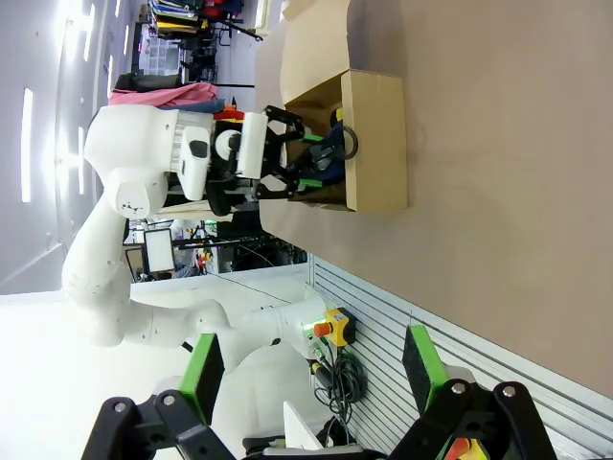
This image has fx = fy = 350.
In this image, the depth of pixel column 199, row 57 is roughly 653 cm.
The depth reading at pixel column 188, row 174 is 41 cm.
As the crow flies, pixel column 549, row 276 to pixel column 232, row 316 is 189 cm.
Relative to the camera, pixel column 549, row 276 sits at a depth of 27 cm.
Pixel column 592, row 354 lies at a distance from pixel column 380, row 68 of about 46 cm.
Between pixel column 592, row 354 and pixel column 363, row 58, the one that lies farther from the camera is pixel column 363, row 58.
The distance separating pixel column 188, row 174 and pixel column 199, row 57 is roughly 751 cm.
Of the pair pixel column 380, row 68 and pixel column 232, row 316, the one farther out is pixel column 232, row 316.
